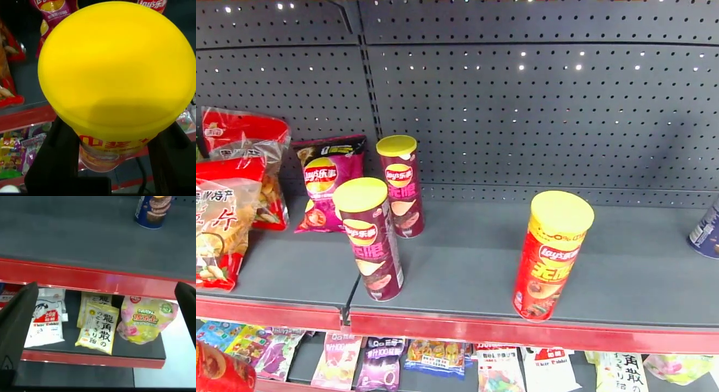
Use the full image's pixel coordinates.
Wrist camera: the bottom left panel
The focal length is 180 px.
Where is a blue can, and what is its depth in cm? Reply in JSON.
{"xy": [152, 209], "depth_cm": 36.0}
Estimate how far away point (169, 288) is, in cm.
31.2
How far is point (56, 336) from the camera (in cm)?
64.1
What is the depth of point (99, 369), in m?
0.998
